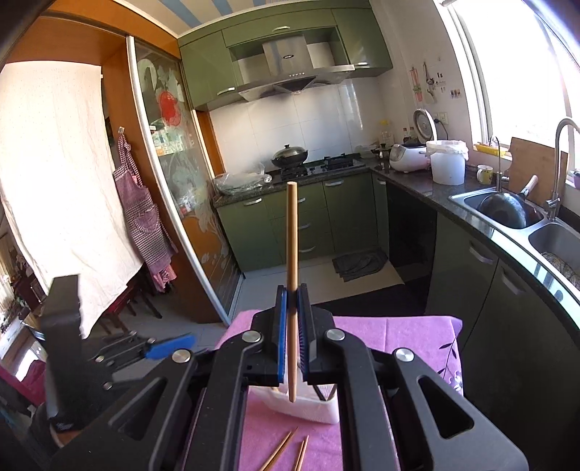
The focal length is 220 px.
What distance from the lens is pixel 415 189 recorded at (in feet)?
3.186

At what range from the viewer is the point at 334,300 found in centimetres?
156.0

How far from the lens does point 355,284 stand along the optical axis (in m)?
1.665

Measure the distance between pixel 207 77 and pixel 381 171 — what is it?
1.573 m

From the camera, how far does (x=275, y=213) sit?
1.772 meters

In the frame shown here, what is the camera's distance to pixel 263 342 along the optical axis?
0.280ft

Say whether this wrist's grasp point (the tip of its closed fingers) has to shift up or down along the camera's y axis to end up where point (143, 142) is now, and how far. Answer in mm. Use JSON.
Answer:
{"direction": "up", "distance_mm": 578}

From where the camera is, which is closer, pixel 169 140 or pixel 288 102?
pixel 169 140

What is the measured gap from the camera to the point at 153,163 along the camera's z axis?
100.9 centimetres

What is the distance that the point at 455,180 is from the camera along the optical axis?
89.4cm

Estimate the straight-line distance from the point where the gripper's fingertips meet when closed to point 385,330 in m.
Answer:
0.435

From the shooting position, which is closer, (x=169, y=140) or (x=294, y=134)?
(x=169, y=140)

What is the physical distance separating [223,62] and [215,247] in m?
1.543

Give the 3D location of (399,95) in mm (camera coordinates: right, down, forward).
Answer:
(970, -1252, 1468)

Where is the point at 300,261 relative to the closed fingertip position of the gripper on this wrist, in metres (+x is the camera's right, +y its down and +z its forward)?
(0.115, 0.179, 2.000)

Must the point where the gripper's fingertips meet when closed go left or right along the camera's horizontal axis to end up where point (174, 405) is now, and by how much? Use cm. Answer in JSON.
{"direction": "left", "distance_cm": 3.6}

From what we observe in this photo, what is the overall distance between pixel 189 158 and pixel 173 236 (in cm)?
63.5

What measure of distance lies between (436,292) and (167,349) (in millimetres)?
1158

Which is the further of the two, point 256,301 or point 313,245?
point 313,245

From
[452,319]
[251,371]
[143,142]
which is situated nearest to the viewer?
[251,371]

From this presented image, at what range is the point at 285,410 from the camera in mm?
313

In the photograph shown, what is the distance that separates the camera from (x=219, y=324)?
5.208ft

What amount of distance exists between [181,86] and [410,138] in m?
1.913

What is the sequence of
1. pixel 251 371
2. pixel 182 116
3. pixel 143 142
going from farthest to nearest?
1. pixel 182 116
2. pixel 143 142
3. pixel 251 371

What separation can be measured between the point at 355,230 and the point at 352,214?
0.495ft

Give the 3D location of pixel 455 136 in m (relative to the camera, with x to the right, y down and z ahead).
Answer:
(1.122, -0.690, 1.064)

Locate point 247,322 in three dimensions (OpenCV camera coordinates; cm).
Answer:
(-11.6, 23.7, 60.0)
